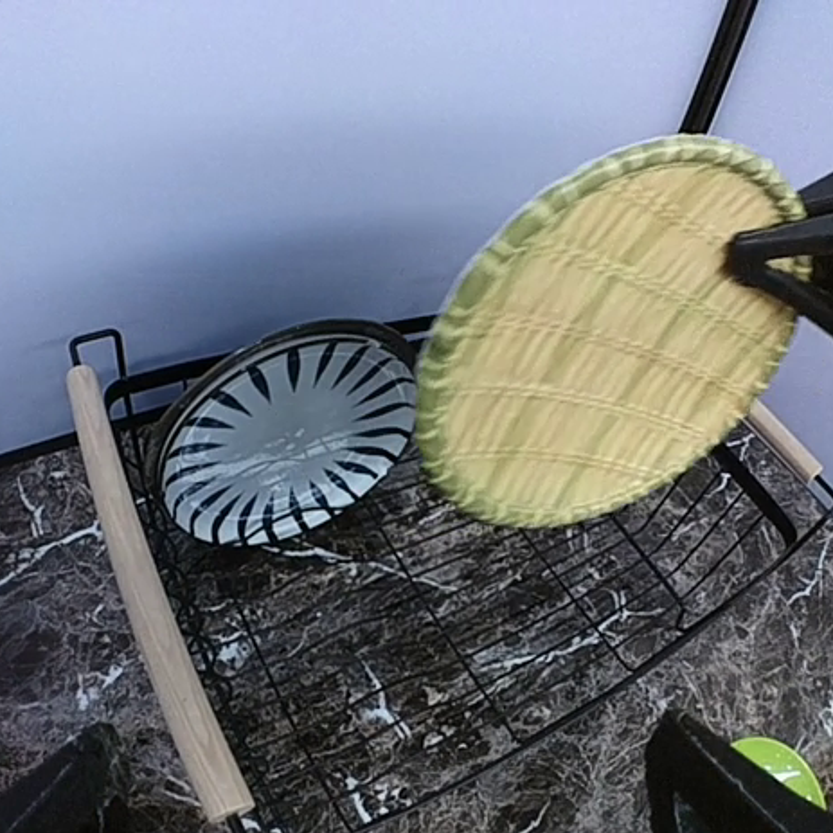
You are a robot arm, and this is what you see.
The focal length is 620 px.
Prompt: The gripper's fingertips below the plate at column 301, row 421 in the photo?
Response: Yes.

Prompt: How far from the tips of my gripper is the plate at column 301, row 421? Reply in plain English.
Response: approx 13.6 inches

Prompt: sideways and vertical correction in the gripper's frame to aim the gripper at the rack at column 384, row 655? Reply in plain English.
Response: To line the gripper up with the rack at column 384, row 655 in its own frame, it should move 0.1 inches to the right and 9.7 inches down.

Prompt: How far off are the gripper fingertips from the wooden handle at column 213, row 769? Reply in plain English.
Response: Close to 5.2 inches.

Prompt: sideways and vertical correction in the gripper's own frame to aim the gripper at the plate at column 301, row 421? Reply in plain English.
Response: It's 2.2 inches to the left and 3.1 inches down.

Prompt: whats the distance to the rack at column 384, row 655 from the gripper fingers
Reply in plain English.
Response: approx 14.6 inches

